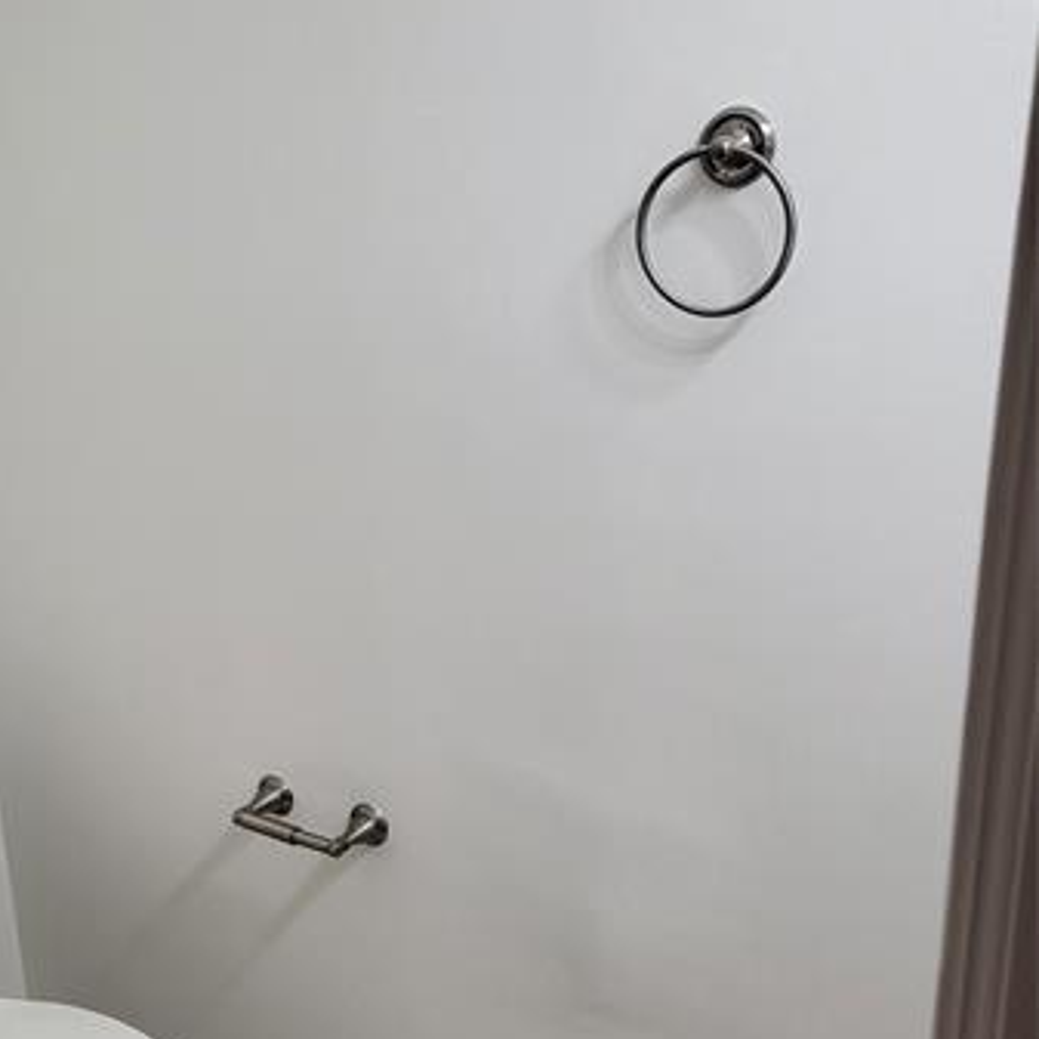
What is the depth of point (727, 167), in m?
1.290
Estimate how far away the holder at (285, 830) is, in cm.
184.6
